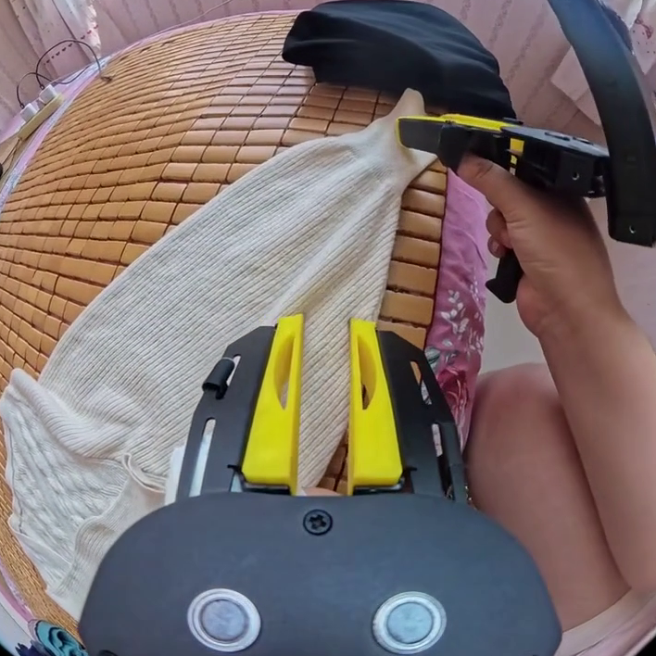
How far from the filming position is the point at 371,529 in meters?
0.05

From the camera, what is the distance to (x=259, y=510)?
0.159 ft

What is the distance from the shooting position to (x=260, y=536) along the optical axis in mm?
44

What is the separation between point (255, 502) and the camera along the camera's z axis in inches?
1.95

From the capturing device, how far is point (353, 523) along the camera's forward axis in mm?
47

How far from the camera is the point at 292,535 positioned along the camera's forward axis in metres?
0.04

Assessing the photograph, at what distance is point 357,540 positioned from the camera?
4.4cm

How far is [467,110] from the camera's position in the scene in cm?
24.4

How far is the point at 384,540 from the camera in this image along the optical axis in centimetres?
4.3
